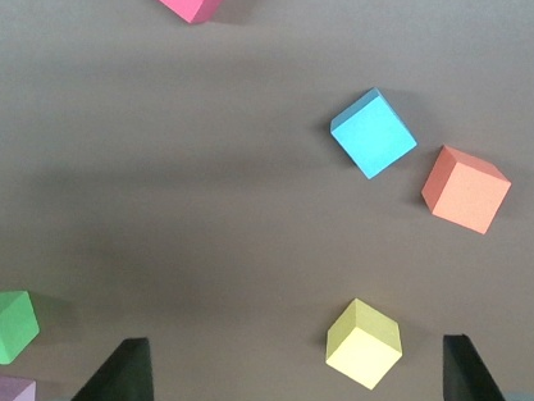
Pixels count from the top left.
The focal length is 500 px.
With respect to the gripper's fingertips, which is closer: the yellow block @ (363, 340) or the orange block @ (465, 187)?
the orange block

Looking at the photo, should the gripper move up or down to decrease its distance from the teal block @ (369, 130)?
up

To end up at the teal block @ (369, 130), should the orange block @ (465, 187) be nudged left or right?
left

